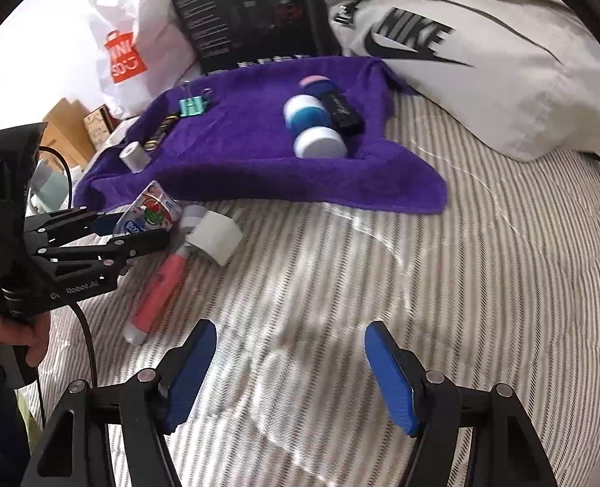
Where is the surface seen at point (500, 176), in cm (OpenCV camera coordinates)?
(17.7, -6.2, 17.2)

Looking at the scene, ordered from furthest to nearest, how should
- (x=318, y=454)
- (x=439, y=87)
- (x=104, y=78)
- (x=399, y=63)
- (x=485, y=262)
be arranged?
(x=104, y=78) → (x=399, y=63) → (x=439, y=87) → (x=485, y=262) → (x=318, y=454)

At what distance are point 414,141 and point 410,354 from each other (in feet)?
0.643

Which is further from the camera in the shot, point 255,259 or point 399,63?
point 399,63

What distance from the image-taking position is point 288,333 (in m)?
0.146

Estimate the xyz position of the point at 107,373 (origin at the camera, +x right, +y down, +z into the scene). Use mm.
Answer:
(-160, 106, 150)

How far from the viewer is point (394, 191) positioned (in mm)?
160

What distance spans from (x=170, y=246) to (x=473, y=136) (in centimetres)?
30.2

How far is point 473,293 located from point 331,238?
102 millimetres

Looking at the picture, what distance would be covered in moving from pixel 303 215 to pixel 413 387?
0.142m

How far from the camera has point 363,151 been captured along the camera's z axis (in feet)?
0.529

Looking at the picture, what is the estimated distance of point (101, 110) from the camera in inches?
22.20

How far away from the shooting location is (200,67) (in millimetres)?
365

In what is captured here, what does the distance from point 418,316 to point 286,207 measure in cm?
12.1

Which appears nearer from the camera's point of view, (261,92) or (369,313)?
(369,313)

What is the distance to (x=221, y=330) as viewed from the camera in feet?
0.508

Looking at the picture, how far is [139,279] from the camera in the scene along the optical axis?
0.631 feet

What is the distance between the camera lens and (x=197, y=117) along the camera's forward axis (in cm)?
30.5

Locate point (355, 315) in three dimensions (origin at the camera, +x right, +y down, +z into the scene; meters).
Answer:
(0.033, 0.041, 0.144)

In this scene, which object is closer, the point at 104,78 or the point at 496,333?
the point at 496,333

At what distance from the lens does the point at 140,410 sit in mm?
51

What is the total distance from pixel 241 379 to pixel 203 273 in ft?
0.273

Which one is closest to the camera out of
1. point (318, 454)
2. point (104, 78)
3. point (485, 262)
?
point (318, 454)
